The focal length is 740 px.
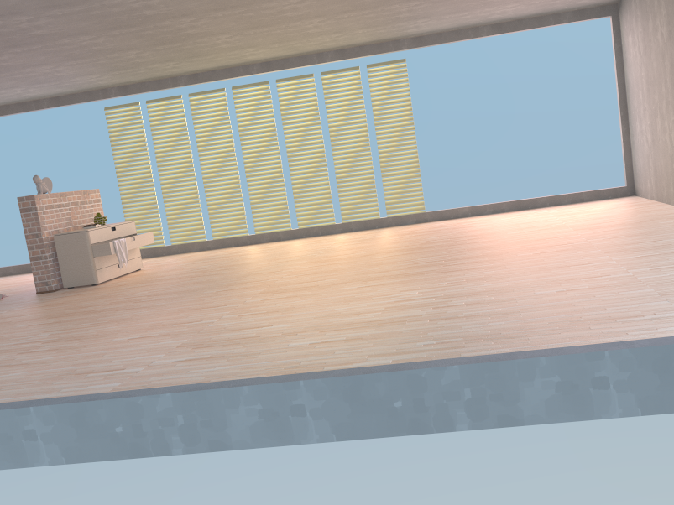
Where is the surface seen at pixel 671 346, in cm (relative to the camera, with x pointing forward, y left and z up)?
(240, -110, -31)

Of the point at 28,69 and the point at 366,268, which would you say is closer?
the point at 366,268

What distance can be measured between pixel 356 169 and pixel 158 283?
3799 mm

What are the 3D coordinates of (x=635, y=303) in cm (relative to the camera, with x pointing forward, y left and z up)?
(365, -149, -25)

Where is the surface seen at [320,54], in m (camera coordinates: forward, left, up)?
(10.20, 0.22, 2.69)

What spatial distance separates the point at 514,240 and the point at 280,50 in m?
4.38

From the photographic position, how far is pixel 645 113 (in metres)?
8.65

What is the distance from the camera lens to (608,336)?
3111mm

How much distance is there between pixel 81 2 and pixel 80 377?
11.8 feet

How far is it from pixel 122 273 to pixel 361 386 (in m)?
6.69

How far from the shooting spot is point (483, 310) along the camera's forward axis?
4000 millimetres

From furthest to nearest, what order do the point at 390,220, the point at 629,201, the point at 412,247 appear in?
1. the point at 390,220
2. the point at 629,201
3. the point at 412,247

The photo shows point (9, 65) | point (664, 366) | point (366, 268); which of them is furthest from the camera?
point (9, 65)

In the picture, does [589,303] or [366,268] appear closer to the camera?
[589,303]

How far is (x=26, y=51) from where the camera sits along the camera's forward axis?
768cm

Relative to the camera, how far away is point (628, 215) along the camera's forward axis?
7.56 m

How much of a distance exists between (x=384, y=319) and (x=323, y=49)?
654cm

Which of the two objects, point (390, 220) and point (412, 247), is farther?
point (390, 220)

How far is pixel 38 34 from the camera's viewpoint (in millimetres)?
7035

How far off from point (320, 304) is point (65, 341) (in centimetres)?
170

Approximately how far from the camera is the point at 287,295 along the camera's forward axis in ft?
18.2

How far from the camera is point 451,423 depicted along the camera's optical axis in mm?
2564

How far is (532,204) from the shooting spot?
32.7ft
